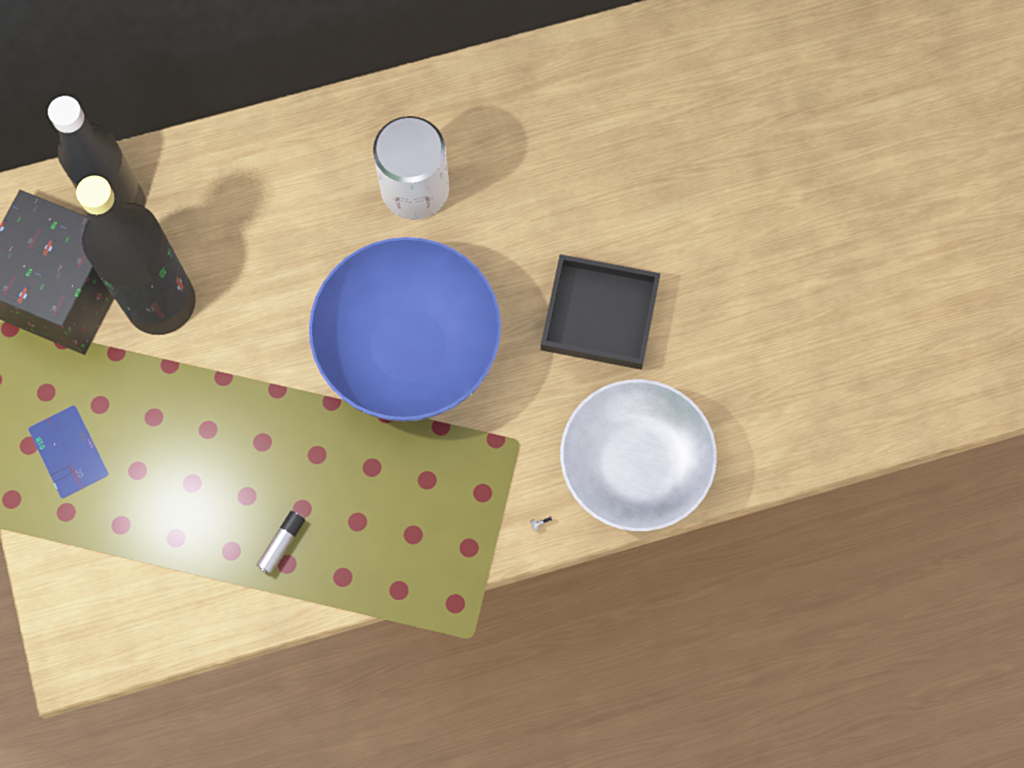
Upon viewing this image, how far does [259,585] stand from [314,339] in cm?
25.6

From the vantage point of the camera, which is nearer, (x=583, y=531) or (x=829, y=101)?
(x=583, y=531)

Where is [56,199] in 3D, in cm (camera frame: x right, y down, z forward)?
(-49.3, -20.0, 189.8)

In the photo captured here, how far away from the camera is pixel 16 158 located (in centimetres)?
213.5

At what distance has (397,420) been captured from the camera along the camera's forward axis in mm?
1768

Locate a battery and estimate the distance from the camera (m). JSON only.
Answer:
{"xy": [280, 542], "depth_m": 1.770}

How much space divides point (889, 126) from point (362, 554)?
0.736 metres

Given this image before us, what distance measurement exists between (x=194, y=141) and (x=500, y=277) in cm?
37.0

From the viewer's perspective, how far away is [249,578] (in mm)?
1778

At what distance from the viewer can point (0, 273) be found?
1769mm

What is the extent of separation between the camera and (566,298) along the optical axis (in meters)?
1.859

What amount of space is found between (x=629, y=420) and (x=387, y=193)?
34.7cm

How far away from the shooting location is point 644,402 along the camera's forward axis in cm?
181.3

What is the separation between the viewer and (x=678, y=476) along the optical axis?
1801 mm

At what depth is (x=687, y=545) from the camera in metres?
2.593

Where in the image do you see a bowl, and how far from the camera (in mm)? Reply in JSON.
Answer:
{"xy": [405, 329], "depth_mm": 1849}

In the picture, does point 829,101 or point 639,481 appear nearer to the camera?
point 639,481

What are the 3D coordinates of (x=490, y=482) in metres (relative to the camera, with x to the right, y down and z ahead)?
(-0.022, 0.101, 1.805)
